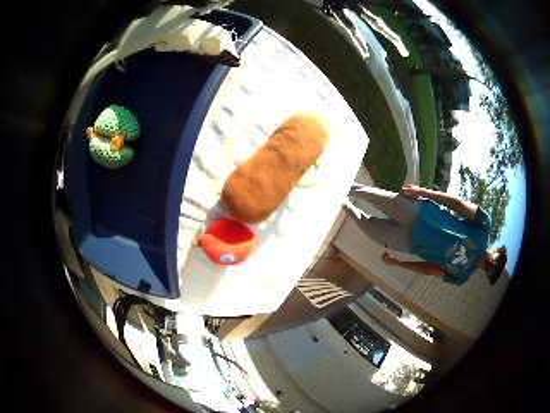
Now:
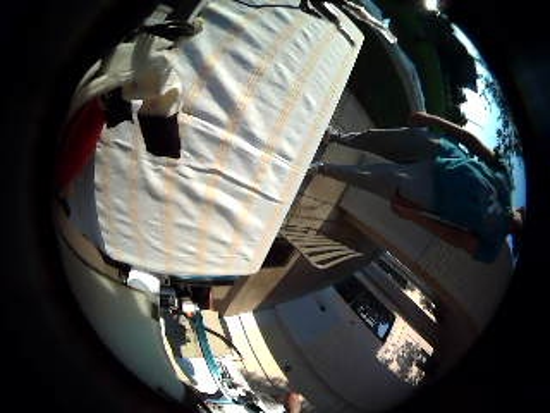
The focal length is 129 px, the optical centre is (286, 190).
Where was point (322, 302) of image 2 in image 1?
[314, 333]
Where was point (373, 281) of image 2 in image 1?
[367, 311]
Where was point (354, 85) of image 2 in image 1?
hidden
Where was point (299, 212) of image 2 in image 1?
hidden
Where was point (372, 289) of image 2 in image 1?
[365, 320]
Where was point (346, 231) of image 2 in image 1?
[339, 267]
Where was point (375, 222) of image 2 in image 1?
[366, 261]
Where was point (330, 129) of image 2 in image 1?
hidden
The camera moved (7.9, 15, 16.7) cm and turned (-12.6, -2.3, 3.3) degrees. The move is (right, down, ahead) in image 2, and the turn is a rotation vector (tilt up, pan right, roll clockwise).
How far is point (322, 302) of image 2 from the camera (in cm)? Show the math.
Same point in image 1: (314, 333)
Lens distortion: too large to triangulate
Estimated depth: about 304.4 cm
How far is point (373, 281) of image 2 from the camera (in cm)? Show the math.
Same point in image 1: (367, 311)
Lens distortion: too large to triangulate
Estimated depth: about 399.7 cm
